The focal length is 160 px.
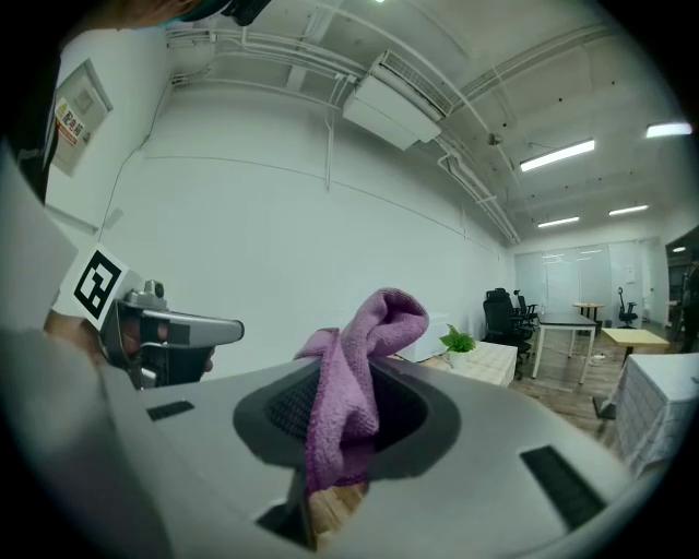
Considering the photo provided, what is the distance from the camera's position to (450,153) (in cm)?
157.5

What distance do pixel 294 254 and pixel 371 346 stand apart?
1.20 meters

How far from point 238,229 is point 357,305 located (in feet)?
3.68

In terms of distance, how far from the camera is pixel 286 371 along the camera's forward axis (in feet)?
0.26

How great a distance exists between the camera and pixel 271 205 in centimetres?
113.6

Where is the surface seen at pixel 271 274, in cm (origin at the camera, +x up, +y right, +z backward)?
(1.6, -54.4, -110.9)

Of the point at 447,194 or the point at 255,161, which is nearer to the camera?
the point at 255,161

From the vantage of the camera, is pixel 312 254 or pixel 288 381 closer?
pixel 288 381

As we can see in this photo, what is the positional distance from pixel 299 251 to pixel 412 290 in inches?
51.42

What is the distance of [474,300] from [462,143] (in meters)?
2.73

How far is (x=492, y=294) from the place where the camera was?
2.14 metres

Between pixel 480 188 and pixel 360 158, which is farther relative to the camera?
pixel 480 188

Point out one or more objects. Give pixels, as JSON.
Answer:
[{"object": "cloth", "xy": [356, 377]}]

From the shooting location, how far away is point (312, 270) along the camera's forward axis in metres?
1.27

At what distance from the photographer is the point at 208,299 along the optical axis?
0.88m

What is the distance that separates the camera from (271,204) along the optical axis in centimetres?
113.6

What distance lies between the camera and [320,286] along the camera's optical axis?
1292mm

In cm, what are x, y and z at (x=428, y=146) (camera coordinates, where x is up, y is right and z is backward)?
(193.9, 120.0, -193.7)
